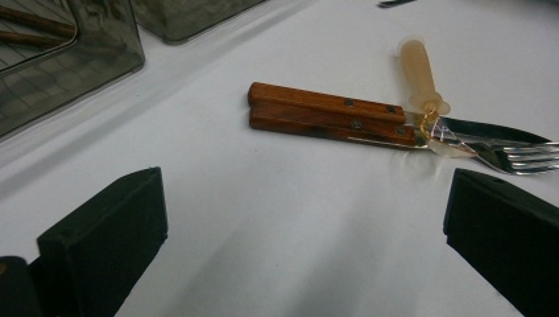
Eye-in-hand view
So which is further, point x=301, y=119 or point x=405, y=20?
point x=405, y=20
Is it more than 200 millimetres from the camera to point x=335, y=304?
No.
need distance point x=454, y=289 to point x=251, y=296
(in mm) Just the number.
91
